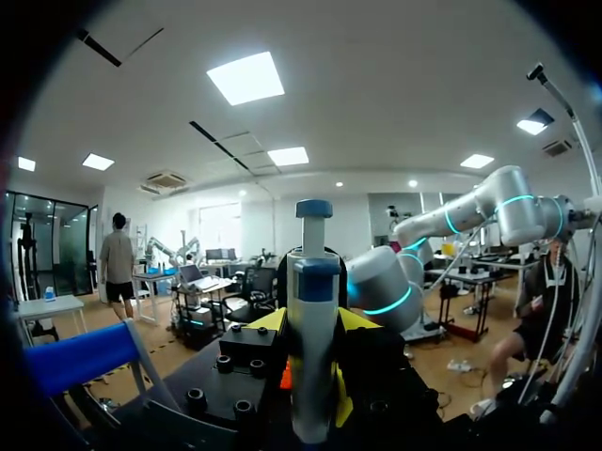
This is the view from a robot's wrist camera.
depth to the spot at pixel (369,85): 1.51 m
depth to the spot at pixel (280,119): 2.10 m
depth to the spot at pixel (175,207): 4.93 m
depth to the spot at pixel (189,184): 3.88 m
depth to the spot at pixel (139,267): 3.34 m
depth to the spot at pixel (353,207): 5.37 m
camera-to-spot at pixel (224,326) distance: 2.27 m
